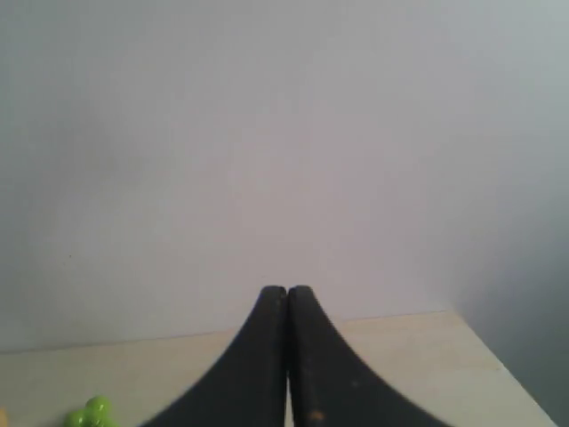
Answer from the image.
the green bone toy at [89, 411] range from camera ... 22.2 inches
pixel [459, 52] depth (from camera) ... 24.5 inches
depth at pixel [452, 163] ... 26.8 inches
pixel [108, 293] depth estimate ... 27.3 inches
pixel [435, 339] depth (from camera) ... 28.4 inches
pixel [314, 151] depth estimate ... 25.6 inches
